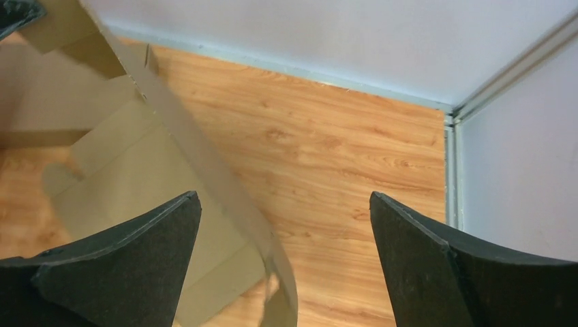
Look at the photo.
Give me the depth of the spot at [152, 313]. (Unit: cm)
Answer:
9.4 centimeters
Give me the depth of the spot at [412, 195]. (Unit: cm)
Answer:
58.0 centimeters
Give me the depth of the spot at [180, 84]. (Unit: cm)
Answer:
61.2 centimeters
